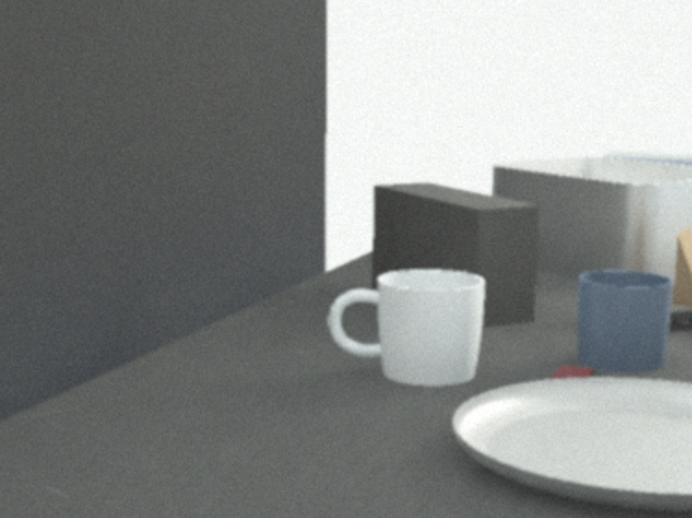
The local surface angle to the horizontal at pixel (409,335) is 86°.
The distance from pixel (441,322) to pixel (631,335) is 7 in.
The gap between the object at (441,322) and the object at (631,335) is 4 in.
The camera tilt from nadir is 80°.
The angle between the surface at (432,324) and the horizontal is 88°.
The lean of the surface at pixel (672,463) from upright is 90°.
